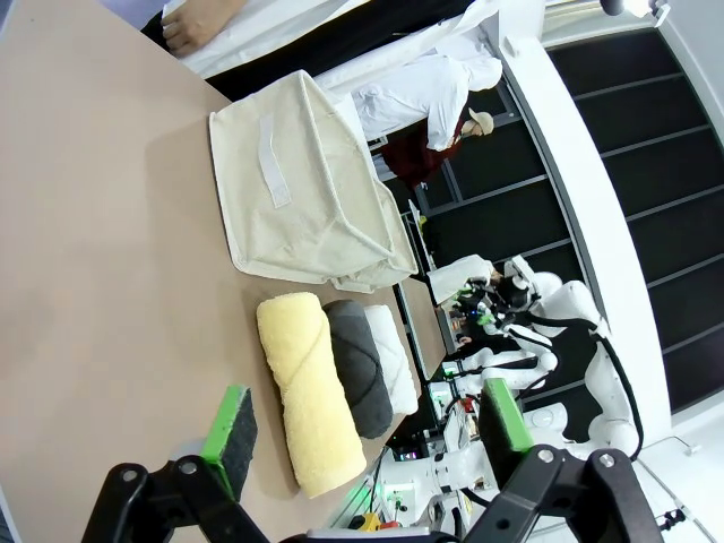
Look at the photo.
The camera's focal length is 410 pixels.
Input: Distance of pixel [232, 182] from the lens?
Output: 452 millimetres
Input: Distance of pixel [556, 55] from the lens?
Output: 3786 millimetres
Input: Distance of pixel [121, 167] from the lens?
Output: 304 millimetres
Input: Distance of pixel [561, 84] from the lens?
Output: 3813 millimetres
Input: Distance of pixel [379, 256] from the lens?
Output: 609 millimetres
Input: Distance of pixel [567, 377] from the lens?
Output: 4155 millimetres
